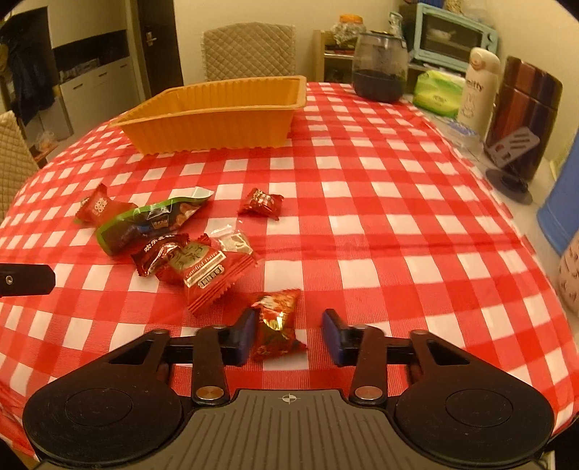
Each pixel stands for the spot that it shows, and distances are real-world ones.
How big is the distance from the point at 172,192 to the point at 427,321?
27.7cm

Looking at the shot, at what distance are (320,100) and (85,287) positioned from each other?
1.683ft

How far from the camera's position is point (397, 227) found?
0.230 metres

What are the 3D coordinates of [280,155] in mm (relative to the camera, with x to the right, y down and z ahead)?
(-10, -118, 322)

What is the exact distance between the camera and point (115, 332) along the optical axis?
161 millimetres

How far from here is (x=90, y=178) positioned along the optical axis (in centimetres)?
32.1

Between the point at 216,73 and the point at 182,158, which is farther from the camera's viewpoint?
the point at 216,73

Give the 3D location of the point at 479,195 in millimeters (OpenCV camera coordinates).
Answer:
(234, -67, 268)

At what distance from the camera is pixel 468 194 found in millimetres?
269

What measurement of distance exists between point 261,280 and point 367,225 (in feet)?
0.346

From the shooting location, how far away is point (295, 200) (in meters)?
0.259

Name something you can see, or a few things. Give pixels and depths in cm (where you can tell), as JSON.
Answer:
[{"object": "tissue pack", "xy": [436, 94], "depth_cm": 47.5}, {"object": "small red candy", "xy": [262, 202], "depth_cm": 23.2}, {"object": "red pack", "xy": [97, 208], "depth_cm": 22.4}, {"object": "dark glass jar", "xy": [378, 65]}, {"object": "brown flask", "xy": [524, 108]}, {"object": "white bottle", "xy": [477, 86], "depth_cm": 33.4}]

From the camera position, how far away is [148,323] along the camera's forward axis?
0.550 ft

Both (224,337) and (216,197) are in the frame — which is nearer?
(224,337)

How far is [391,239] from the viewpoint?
8.64 inches

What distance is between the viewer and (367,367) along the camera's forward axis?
6.8 cm

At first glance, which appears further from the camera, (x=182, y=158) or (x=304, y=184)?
(x=182, y=158)

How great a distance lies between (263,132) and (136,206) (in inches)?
6.82
